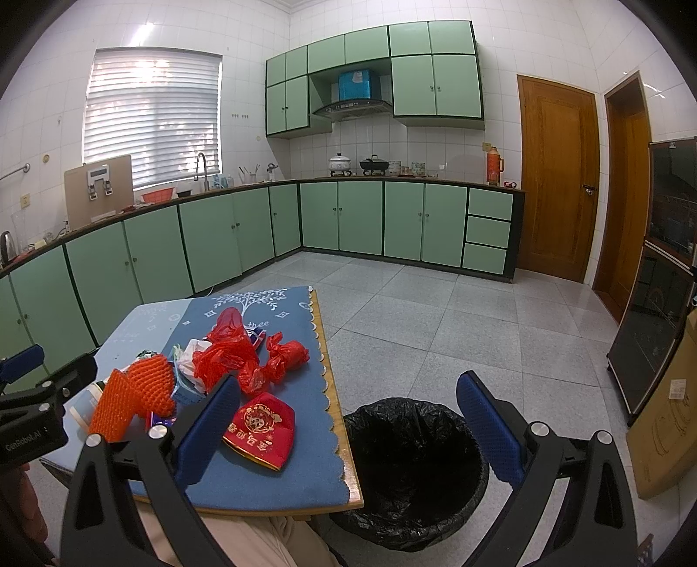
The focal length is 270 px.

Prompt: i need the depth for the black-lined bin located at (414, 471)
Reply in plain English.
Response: The estimated depth of the black-lined bin located at (414, 471) from the camera is 58 centimetres.

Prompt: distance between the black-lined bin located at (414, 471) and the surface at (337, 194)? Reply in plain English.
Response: The real-world distance between the black-lined bin located at (414, 471) and the surface at (337, 194) is approximately 238 centimetres.

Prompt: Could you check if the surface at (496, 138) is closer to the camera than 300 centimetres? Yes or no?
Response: yes

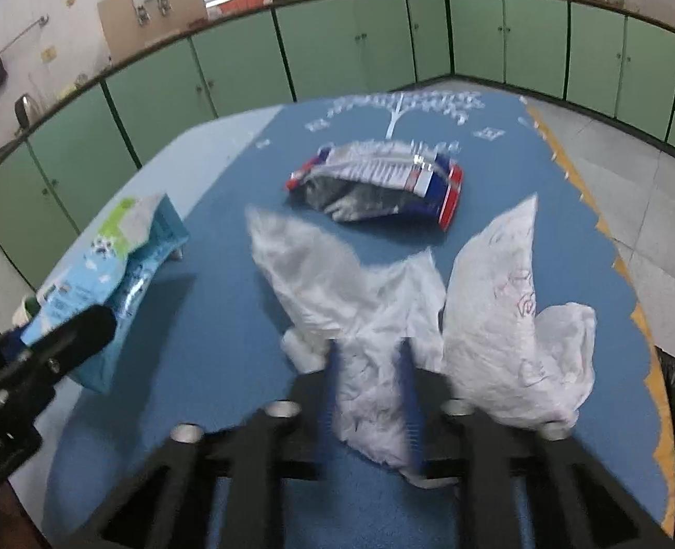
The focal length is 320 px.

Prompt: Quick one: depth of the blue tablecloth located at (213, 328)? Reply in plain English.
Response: In this image, the depth of the blue tablecloth located at (213, 328) is roughly 17 centimetres.

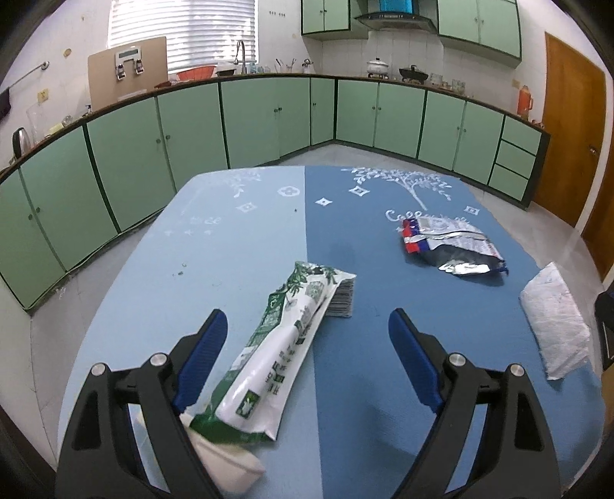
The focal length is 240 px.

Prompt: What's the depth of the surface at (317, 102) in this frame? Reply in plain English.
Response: Measured from the camera, the surface at (317, 102) is 195 centimetres away.

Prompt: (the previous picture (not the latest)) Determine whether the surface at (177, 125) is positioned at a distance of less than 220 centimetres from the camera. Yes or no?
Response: yes

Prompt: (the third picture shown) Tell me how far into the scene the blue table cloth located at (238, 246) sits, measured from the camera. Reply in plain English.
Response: Looking through the camera, the blue table cloth located at (238, 246) is about 25 centimetres away.

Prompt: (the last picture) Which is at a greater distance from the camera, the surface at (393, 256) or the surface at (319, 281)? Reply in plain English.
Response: Given the surface at (393, 256) and the surface at (319, 281), the farther one from the lens is the surface at (393, 256).

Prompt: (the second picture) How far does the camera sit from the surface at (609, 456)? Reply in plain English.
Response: Looking through the camera, the surface at (609, 456) is about 8 centimetres away.

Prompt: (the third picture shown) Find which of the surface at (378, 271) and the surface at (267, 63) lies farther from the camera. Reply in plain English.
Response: For the surface at (378, 271) versus the surface at (267, 63), the deeper object is the surface at (267, 63).

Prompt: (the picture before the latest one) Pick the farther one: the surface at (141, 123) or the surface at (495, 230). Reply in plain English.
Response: Out of the surface at (141, 123) and the surface at (495, 230), the one further from the camera is the surface at (141, 123).

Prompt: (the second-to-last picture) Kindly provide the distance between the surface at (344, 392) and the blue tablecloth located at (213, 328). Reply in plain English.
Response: The distance from the surface at (344, 392) to the blue tablecloth located at (213, 328) is 9 centimetres.

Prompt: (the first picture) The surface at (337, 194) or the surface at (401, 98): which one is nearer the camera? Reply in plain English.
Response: Looking at the surface at (337, 194) and the surface at (401, 98), what sits nearer the lens is the surface at (401, 98).

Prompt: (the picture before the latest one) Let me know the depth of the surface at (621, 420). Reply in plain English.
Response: The picture puts the surface at (621, 420) at a depth of 8 centimetres.

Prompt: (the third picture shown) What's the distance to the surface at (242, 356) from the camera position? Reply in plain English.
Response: From the look of it, the surface at (242, 356) is 12 centimetres from the camera.

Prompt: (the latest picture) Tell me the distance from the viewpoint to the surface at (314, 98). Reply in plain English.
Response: The range from the camera to the surface at (314, 98) is 189 centimetres.

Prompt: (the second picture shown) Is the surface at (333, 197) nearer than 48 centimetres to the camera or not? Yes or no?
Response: yes

